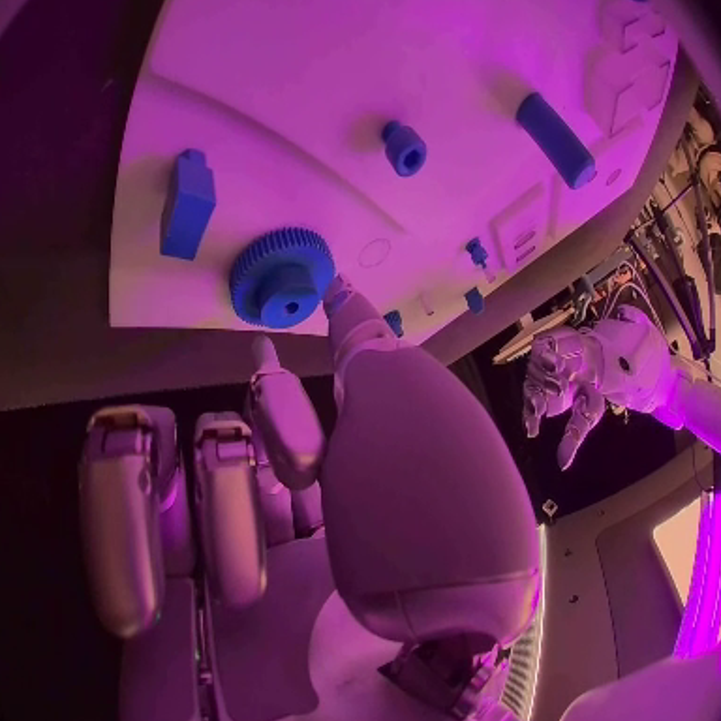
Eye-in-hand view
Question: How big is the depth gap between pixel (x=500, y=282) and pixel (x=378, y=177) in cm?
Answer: 21.4 centimetres

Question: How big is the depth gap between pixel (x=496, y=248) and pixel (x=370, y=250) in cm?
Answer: 7.0 centimetres

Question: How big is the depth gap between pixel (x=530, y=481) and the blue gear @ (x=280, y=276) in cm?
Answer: 223.1 centimetres

